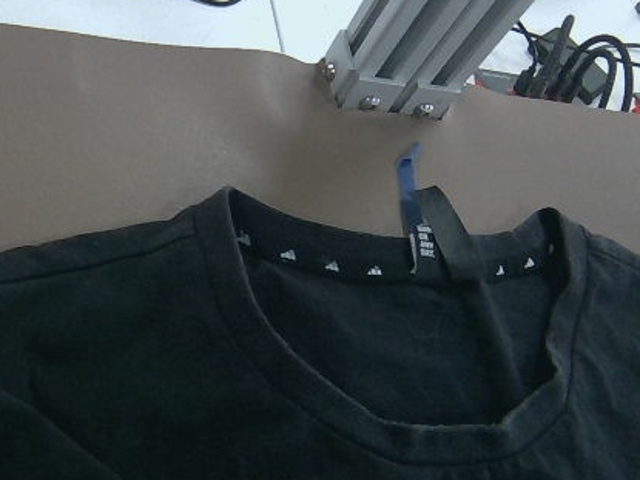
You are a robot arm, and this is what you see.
- Camera distance of the aluminium post @ (446, 14)?
- Looks like 32.6 cm.
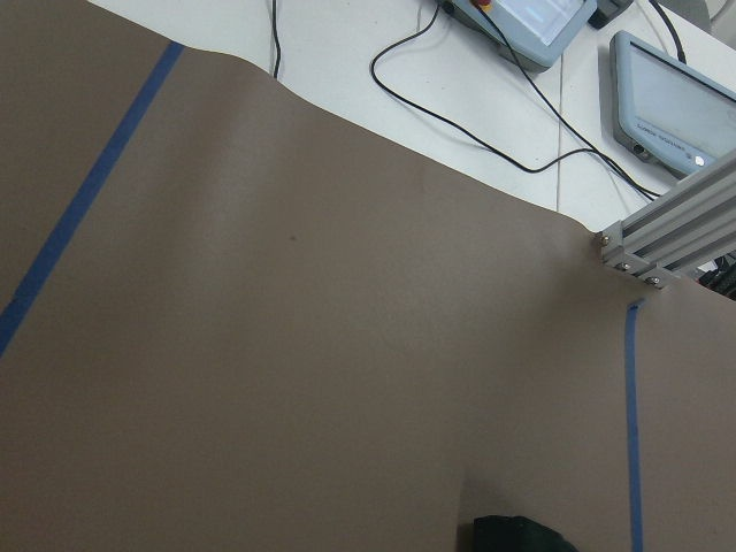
- Camera distance of the aluminium post @ (667, 230)?
- Looks like 39.9 cm.
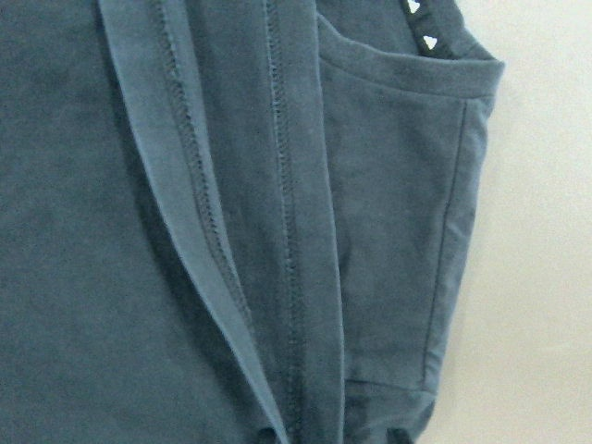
- Camera distance of the spot at (484, 318)?
- Looks like 19.3 cm.
